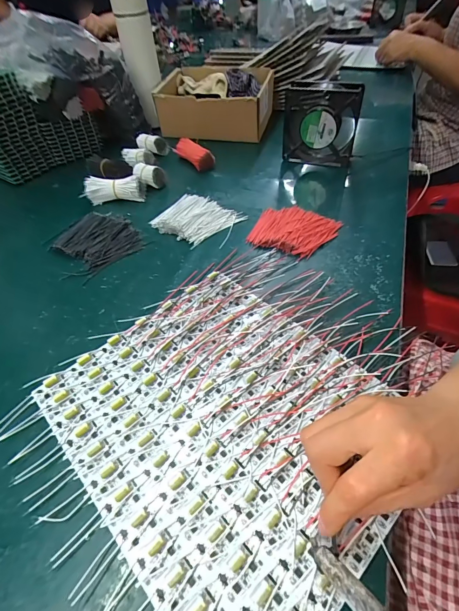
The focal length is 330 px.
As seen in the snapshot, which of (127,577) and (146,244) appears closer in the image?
(127,577)

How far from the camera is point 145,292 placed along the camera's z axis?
15.90 inches

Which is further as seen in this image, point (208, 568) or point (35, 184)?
point (35, 184)

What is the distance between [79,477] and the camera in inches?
10.30

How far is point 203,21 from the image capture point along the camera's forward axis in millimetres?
1407

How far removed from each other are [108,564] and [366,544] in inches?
6.98

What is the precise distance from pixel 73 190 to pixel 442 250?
73.2 centimetres

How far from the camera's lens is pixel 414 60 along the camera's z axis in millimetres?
878

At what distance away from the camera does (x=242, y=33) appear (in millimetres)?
1262

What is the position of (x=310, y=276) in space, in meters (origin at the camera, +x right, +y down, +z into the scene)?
(0.099, -0.035, 0.402)

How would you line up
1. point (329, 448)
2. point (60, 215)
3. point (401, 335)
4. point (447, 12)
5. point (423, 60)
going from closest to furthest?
point (329, 448) → point (401, 335) → point (60, 215) → point (423, 60) → point (447, 12)

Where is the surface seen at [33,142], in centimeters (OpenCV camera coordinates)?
(-34.1, -28.4, 57.6)

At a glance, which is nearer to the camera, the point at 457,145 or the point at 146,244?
the point at 146,244

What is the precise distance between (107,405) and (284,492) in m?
0.169

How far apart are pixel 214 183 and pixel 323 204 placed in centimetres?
18.9

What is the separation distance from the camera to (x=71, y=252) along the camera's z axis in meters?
0.443

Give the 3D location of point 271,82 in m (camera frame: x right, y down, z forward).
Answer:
(0.086, -0.456, 0.674)

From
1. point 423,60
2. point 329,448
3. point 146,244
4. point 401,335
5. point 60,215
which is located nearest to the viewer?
point 329,448

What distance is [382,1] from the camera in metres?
1.346

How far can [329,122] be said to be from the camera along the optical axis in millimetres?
536

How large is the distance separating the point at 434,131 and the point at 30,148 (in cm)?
101.8

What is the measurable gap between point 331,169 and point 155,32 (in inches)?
34.73

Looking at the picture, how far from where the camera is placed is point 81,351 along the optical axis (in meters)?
0.347
